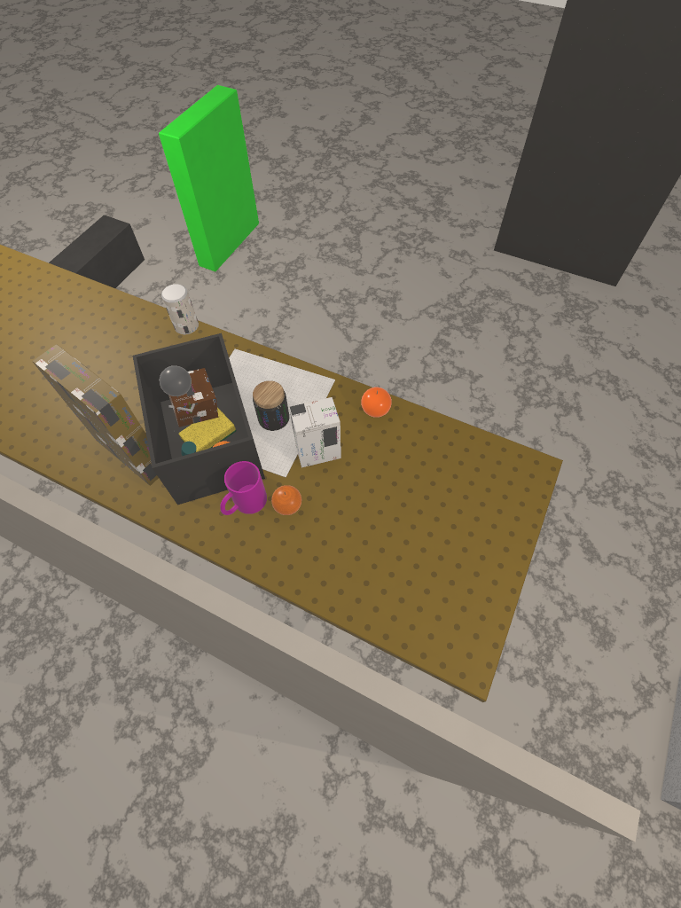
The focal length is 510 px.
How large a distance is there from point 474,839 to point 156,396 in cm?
138.2

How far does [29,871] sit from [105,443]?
1.12 m

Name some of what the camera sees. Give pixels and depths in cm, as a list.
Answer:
- jar (270,405): 112.8 cm

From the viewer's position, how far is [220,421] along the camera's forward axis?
1.20m

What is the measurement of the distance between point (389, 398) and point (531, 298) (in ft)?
4.71

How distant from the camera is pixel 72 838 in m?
1.32

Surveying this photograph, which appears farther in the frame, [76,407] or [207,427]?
[207,427]

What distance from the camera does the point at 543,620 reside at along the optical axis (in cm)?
158.0

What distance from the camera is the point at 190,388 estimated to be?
3.756ft

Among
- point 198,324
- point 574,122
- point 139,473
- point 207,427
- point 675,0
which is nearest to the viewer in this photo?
point 139,473

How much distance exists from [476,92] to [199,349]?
313.1cm

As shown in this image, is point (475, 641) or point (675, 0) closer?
point (475, 641)

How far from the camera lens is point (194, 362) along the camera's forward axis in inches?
46.70

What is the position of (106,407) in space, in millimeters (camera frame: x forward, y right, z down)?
(912, -420, -84)

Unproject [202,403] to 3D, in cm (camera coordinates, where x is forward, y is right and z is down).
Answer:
(113.5, -30.9, -11.4)

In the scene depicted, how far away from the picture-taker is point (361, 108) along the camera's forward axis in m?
3.13

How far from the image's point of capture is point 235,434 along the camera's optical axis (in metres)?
1.21

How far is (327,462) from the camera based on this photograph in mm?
1174
